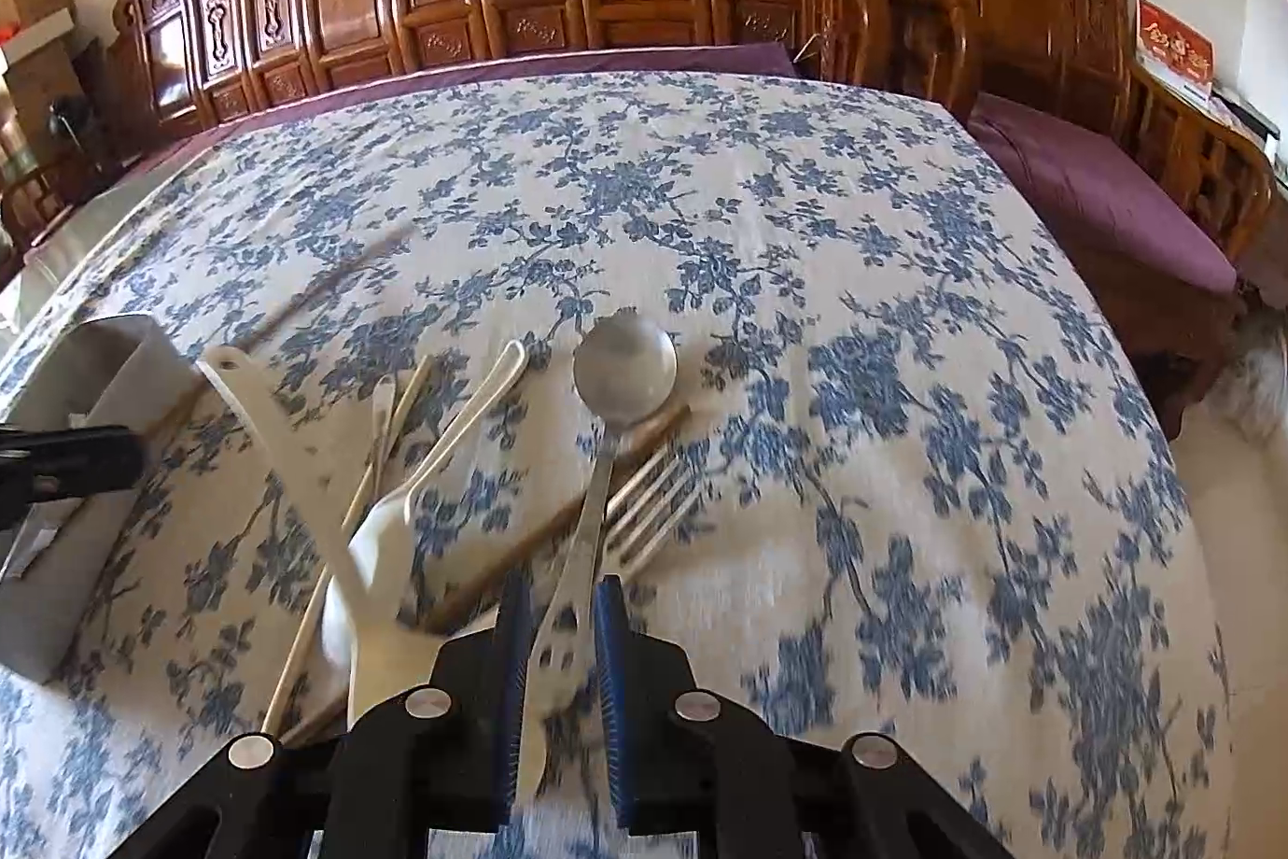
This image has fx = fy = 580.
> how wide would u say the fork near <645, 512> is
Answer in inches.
Probably around 1.0 inches.
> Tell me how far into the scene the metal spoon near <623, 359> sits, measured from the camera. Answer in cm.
23.4 centimeters.
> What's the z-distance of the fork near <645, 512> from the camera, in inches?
About 8.0 inches.
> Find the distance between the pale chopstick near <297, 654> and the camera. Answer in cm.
The depth is 18.4 centimeters.
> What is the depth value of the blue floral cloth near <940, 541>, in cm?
Close to 17.5 centimeters.
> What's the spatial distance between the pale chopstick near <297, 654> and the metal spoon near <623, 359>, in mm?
About 172 millimeters.
